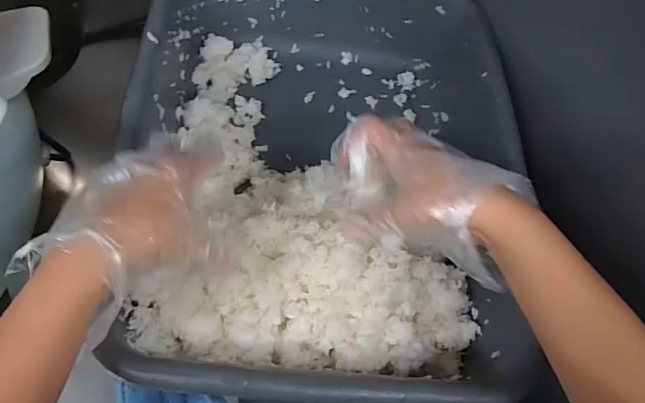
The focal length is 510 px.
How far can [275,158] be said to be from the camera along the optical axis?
58.6 centimetres

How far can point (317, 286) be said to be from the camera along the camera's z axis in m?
0.441

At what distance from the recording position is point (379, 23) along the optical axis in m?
0.644

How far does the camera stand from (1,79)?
1.110 ft

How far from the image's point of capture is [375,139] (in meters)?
0.381

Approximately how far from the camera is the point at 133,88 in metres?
0.440

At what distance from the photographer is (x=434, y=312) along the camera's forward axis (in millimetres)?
465

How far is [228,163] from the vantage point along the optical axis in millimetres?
555

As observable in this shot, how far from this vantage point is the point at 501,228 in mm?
320
